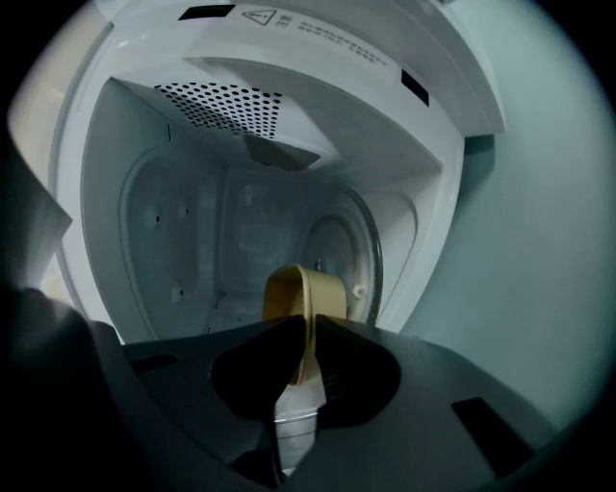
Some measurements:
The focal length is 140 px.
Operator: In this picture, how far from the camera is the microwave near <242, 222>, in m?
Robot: 0.267 meters
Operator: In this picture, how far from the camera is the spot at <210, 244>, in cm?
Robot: 24.0 centimeters
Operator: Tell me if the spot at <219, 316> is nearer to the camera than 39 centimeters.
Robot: yes
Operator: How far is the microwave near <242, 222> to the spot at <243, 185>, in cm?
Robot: 7.0 centimeters
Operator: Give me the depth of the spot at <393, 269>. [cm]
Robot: 9.9 centimeters
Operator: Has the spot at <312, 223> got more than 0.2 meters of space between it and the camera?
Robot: yes
